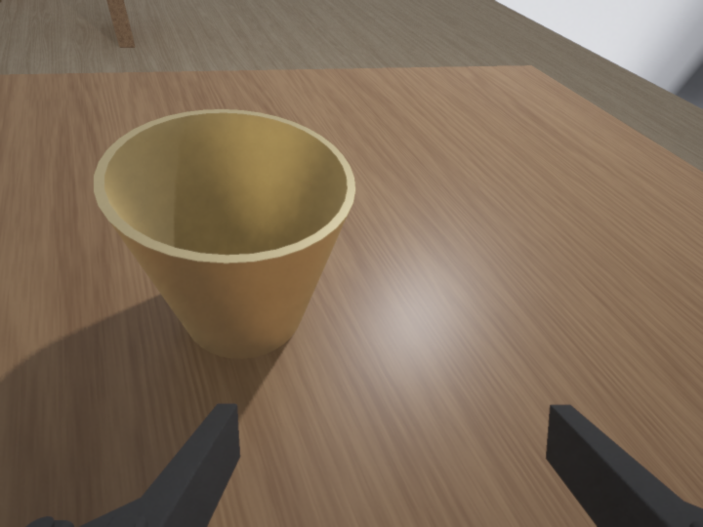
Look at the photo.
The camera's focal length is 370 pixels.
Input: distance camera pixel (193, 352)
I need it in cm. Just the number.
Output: 17.5
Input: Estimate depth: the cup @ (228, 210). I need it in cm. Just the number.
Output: 18.7
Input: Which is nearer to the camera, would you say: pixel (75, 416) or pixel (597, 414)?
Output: pixel (75, 416)
